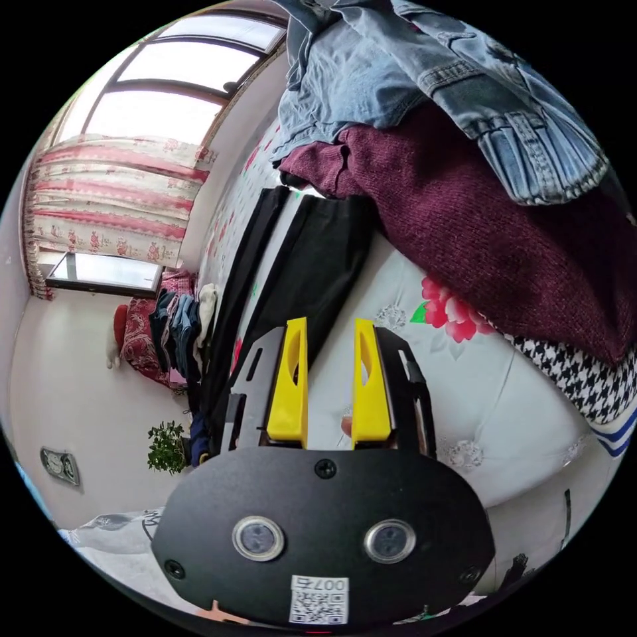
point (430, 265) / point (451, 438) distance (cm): 14.7
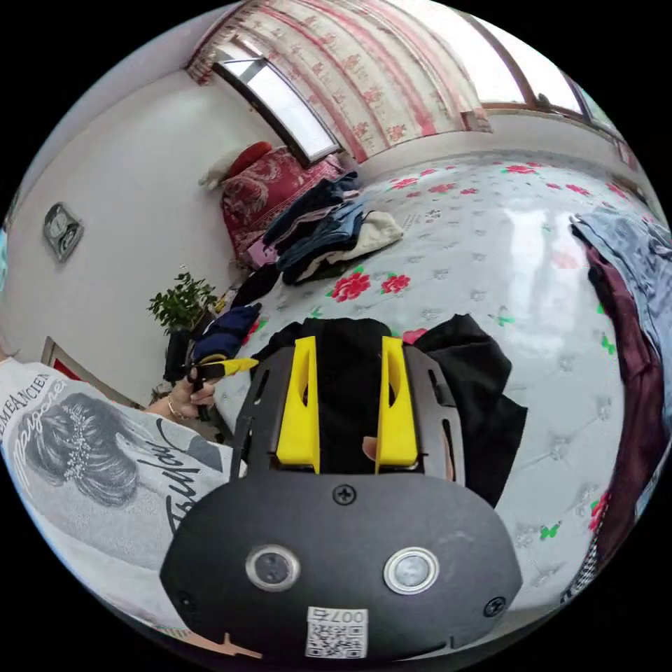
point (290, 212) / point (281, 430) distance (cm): 71.1
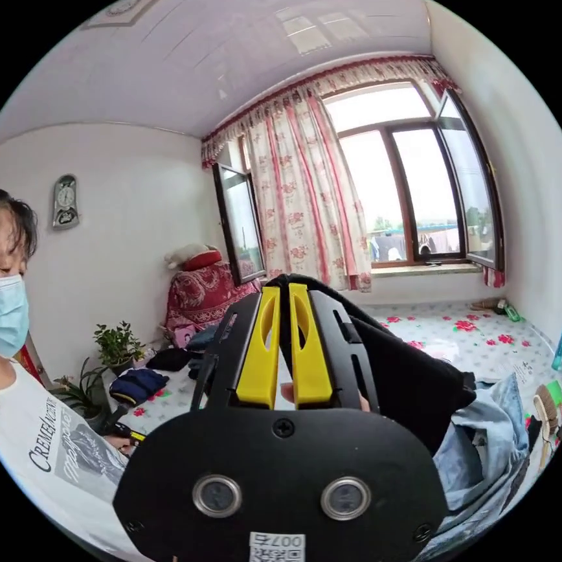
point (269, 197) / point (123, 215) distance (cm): 170.3
